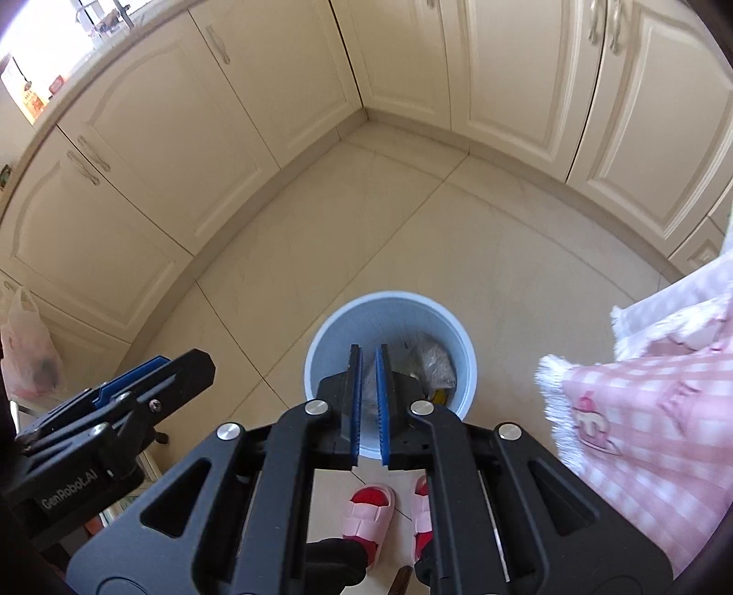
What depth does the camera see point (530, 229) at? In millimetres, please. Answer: 703
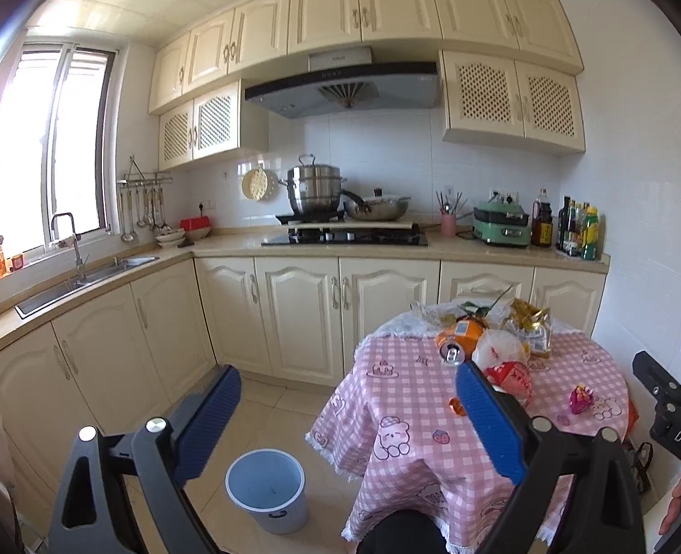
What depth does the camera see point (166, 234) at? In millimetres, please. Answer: 1611
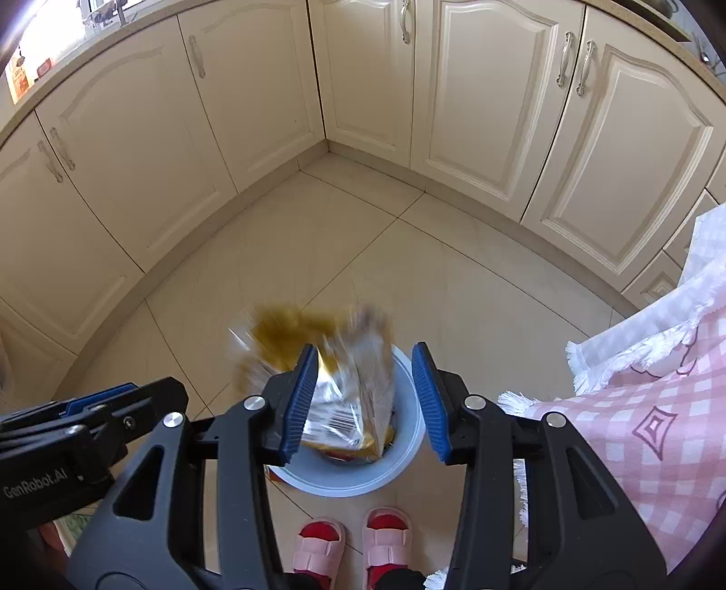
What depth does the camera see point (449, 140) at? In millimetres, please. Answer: 722
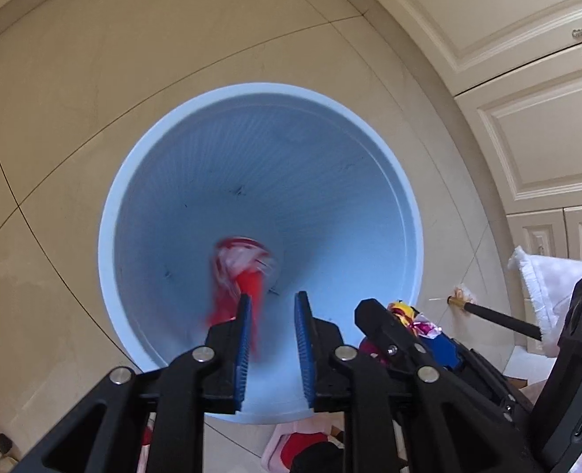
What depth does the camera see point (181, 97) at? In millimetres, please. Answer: 339
